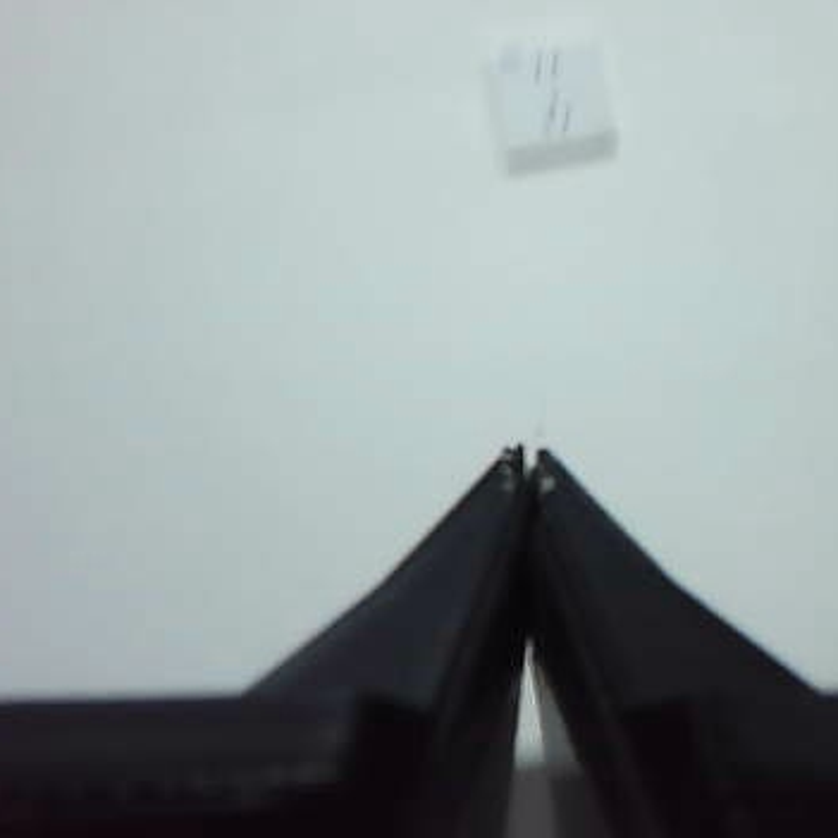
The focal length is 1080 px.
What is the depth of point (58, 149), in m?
0.80
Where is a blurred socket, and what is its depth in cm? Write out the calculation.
Position in the image: (550, 96)
Endpoints: (540, 43), (561, 168)
Size in the image = sqrt((561 - 540)^2 + (168 - 43)^2) = 127 px
True size: about 9.6 cm
Depth = focal length * true size / size in the image = 1080 * 9.6 / 127 = 81.6 cm
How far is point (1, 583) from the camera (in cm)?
81.5
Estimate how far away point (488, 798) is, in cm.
10.2
